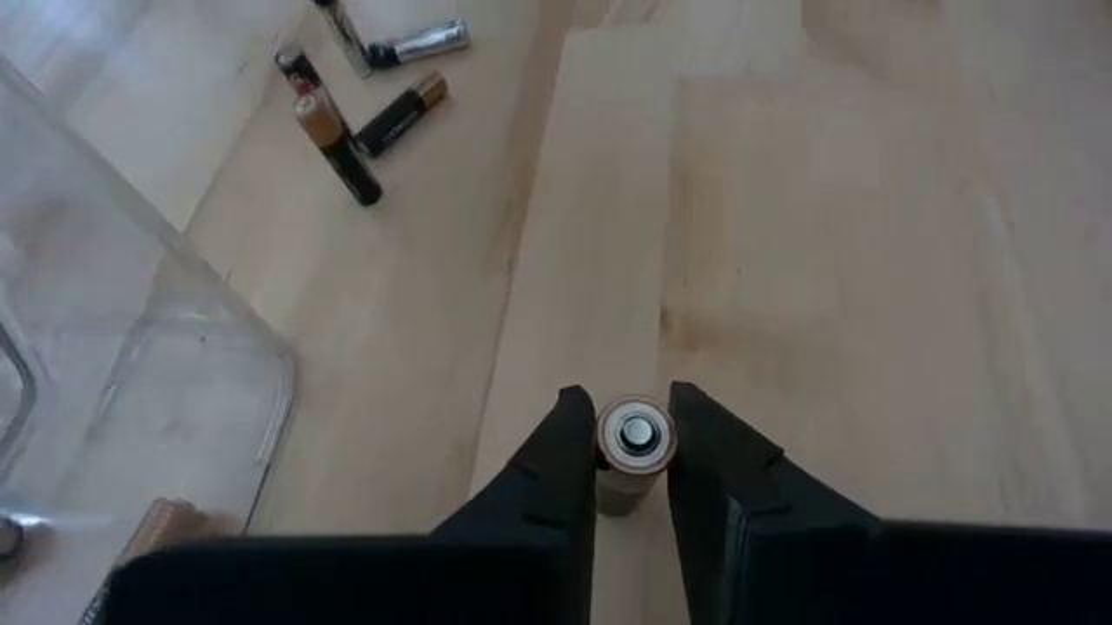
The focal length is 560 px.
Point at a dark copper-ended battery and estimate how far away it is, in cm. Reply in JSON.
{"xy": [318, 118], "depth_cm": 17.3}
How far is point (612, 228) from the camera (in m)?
0.179
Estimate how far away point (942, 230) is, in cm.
15.6
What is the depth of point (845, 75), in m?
0.192
